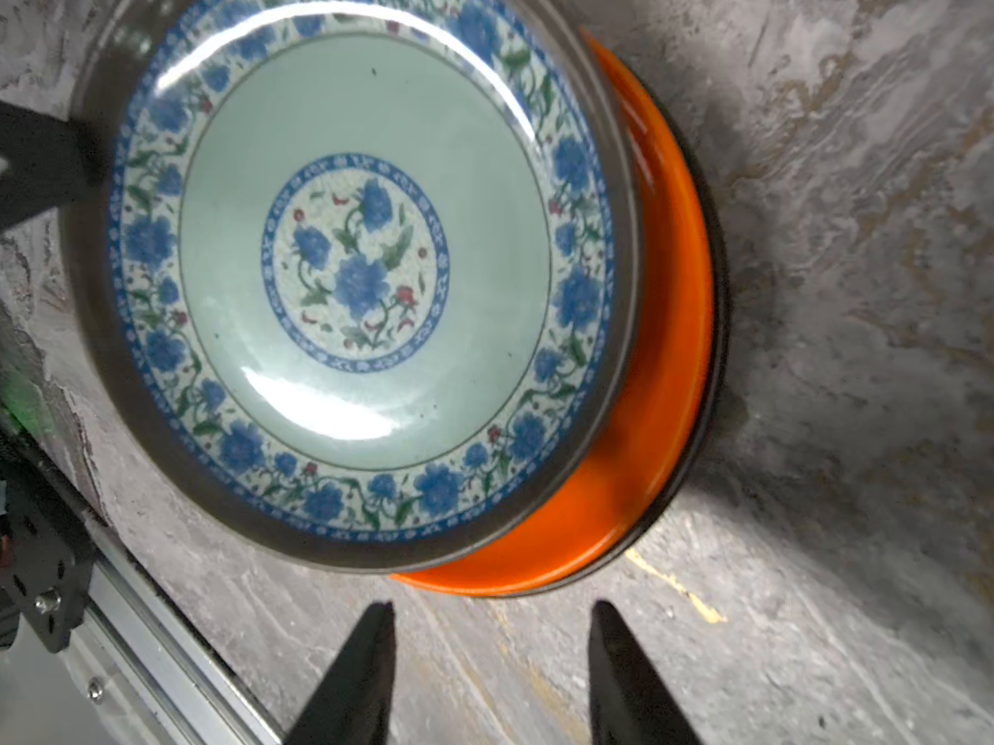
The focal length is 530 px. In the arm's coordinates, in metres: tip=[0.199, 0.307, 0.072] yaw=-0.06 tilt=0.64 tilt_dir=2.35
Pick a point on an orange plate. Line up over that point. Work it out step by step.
Orange plate: pixel (586, 519)
Spot straight below the gripper: (568, 535)
Offset right in the picture ≈ 0.005 m
Offset up in the picture ≈ 0.004 m
Picture right, in the arm's axes = (cos(yaw), sin(yaw)) = (cos(-0.06), sin(-0.06)) = (0.998, -0.060)
Picture up, in the arm's axes = (-sin(yaw), cos(yaw)) = (0.060, 0.998)
Move = offset right × picture right + offset up × picture up = 0.005 × (0.998, -0.060) + 0.004 × (0.060, 0.998) = (0.005, 0.004) m
Goal = tip + move = (0.199, 0.307) + (0.005, 0.004) = (0.204, 0.311) m
Length of the move = √(0.005² + 0.004²) = 0.006 m
Already lined up (within 0.02 m)? 0.006 < 0.02, so yes
